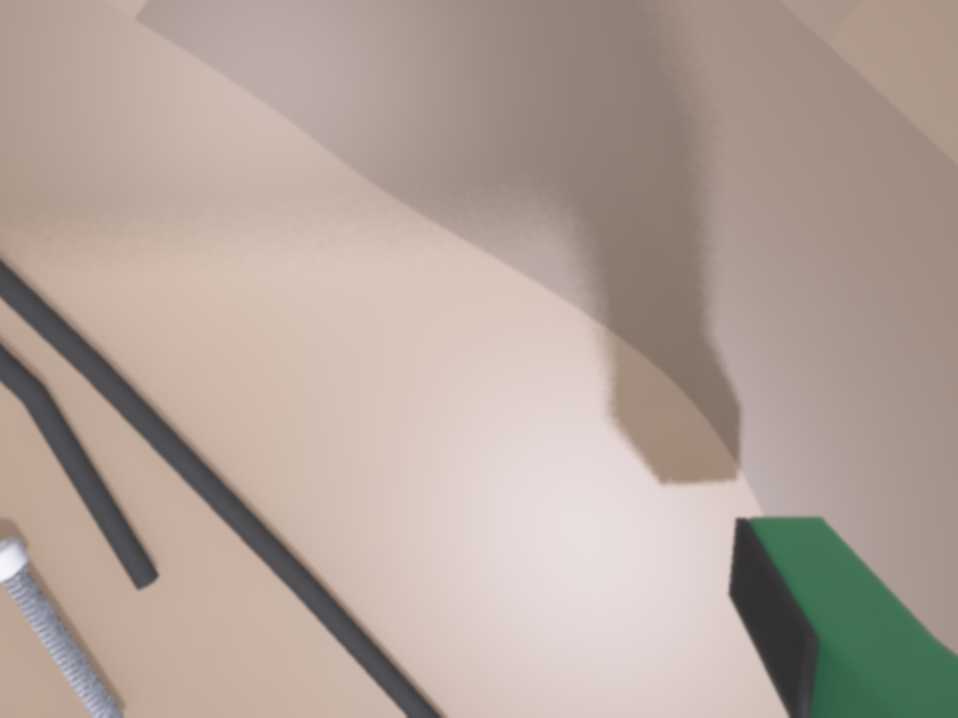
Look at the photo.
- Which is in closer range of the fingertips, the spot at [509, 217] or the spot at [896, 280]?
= spot at [509, 217]
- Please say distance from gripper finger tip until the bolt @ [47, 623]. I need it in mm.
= 35
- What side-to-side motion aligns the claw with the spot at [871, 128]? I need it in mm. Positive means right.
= 58
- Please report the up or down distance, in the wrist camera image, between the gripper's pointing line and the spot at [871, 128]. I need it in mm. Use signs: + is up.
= 42
